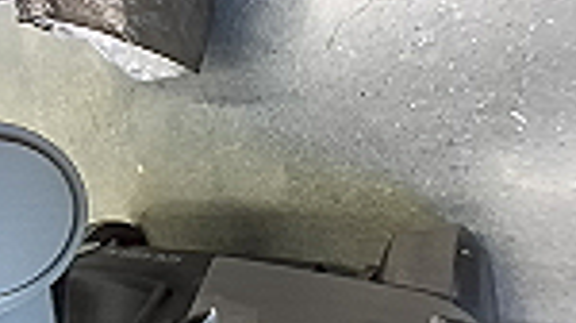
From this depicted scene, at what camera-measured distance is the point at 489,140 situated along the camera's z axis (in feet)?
1.093

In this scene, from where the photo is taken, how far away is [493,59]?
32.3 centimetres

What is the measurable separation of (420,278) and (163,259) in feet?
0.825

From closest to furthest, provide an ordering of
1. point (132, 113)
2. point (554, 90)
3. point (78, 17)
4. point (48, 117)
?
point (554, 90) → point (78, 17) → point (132, 113) → point (48, 117)

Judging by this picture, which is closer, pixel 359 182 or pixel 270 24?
pixel 359 182

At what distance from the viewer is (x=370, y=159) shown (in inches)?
15.71

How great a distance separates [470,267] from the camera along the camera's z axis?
0.270 m

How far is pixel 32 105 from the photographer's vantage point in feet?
2.892

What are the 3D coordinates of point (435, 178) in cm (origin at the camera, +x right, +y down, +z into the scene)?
(15.3, 1.8, 36.4)

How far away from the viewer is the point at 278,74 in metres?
0.450

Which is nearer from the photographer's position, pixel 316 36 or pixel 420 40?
pixel 420 40

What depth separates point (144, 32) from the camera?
14.31 inches

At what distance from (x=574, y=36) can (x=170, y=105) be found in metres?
0.515

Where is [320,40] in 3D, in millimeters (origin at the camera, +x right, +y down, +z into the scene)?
(38, -143, 412)

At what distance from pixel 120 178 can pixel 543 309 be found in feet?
2.274

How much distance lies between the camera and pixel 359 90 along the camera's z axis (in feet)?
1.296

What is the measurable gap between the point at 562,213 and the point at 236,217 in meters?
0.390
